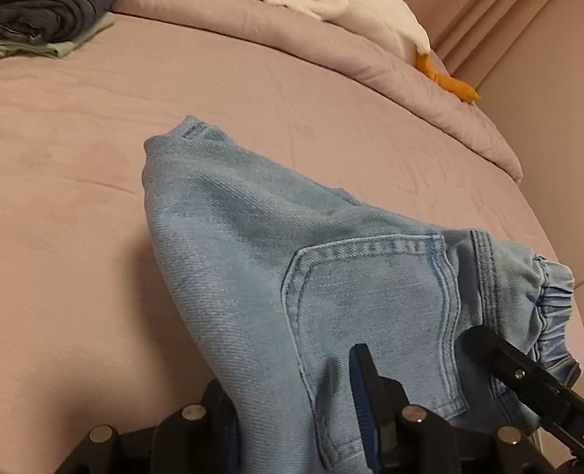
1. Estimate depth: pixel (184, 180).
Around 4.2 inches.
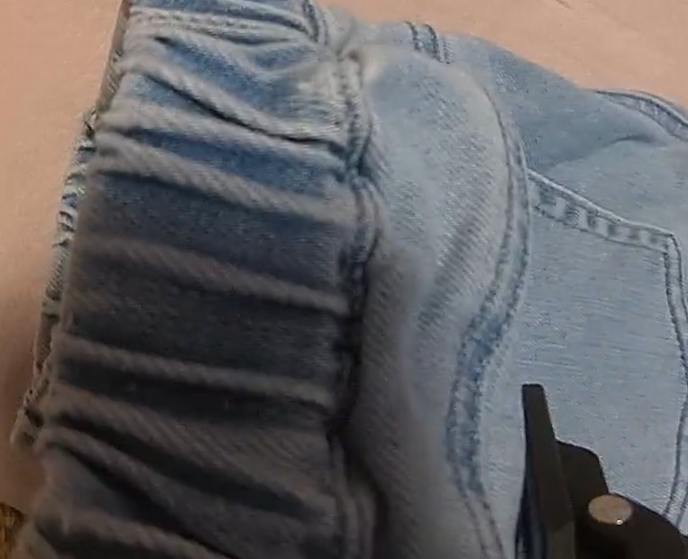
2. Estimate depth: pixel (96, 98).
Around 5.1 inches.
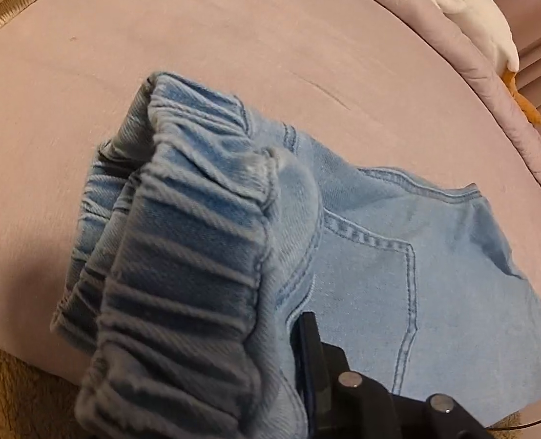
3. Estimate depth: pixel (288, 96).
Around 7.5 inches.
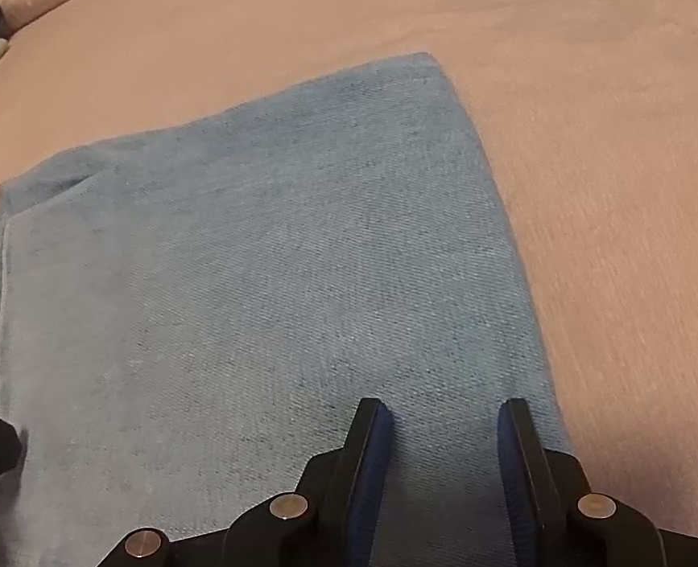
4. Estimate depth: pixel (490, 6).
Around 8.4 inches.
